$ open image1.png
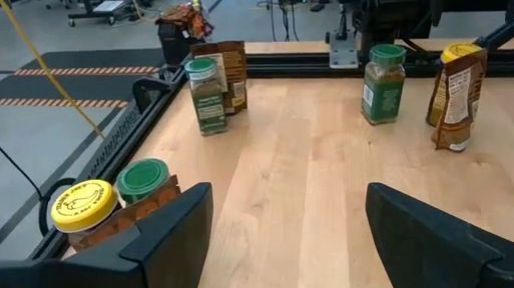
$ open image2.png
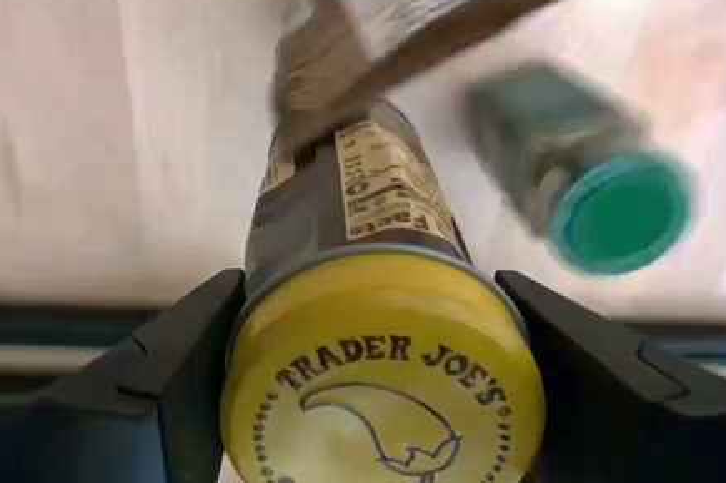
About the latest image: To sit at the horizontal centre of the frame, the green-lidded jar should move left.
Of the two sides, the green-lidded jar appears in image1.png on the right.
